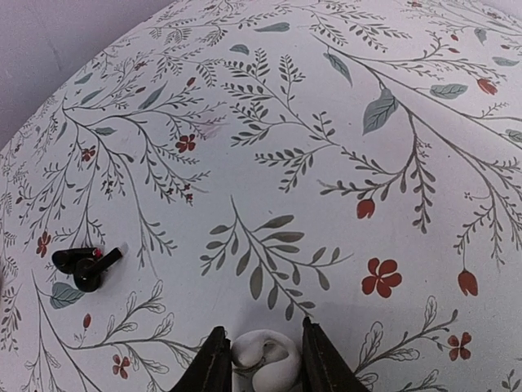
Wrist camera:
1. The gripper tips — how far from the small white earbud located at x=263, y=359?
1.1 centimetres.
